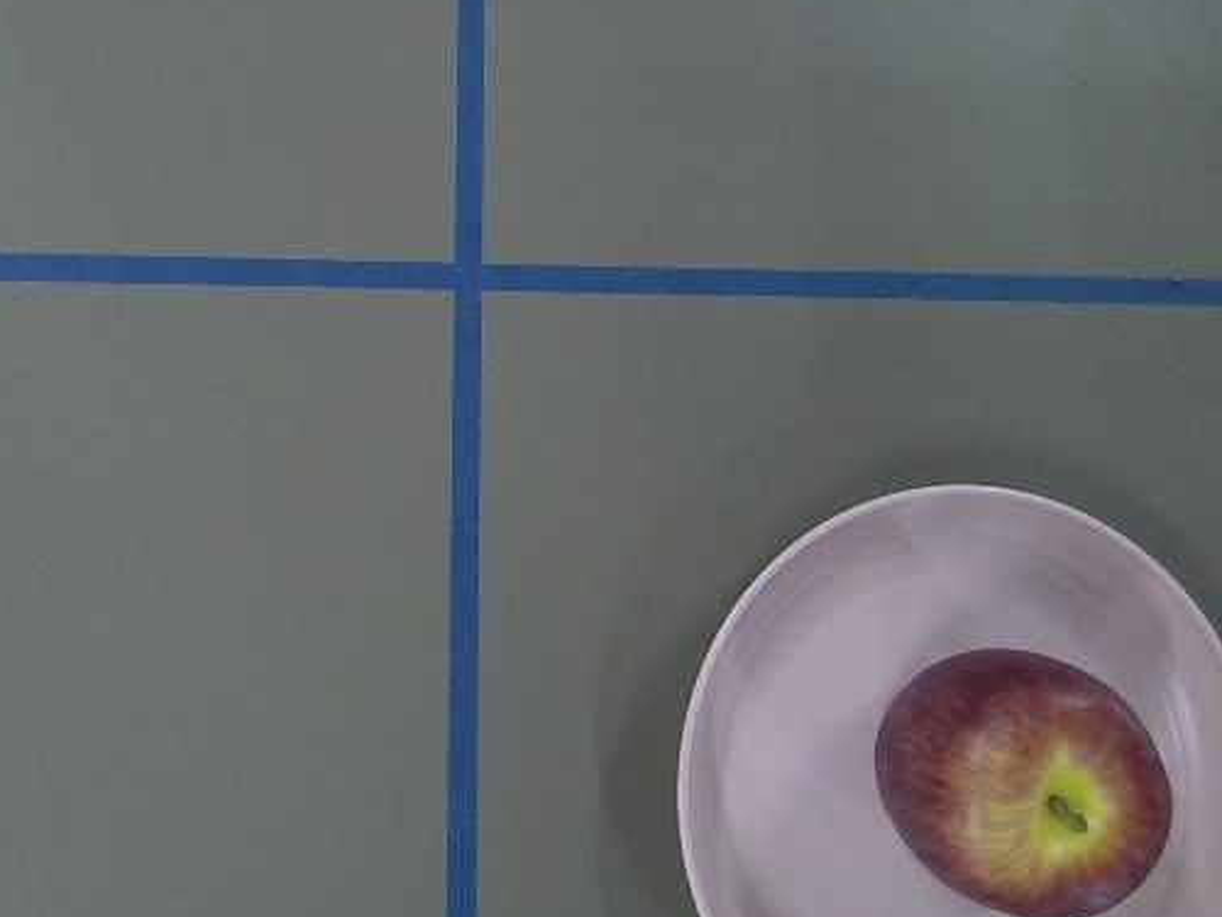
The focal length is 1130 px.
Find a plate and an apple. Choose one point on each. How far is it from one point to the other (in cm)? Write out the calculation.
Plate: at (917, 578), depth: about 40.1 cm
Apple: at (1022, 776), depth: about 32.8 cm
Gap in the image plane: about 4.4 cm
Depth gap = 40.1 - 32.8 = 7.3 cm
Distance = sqrt(gap in the image plane^2 + depth gap^2) = sqrt(4.4^2 + 7.3^2) = 8.5 cm
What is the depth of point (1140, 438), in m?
0.420
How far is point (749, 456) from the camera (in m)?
0.409
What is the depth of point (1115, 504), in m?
0.416
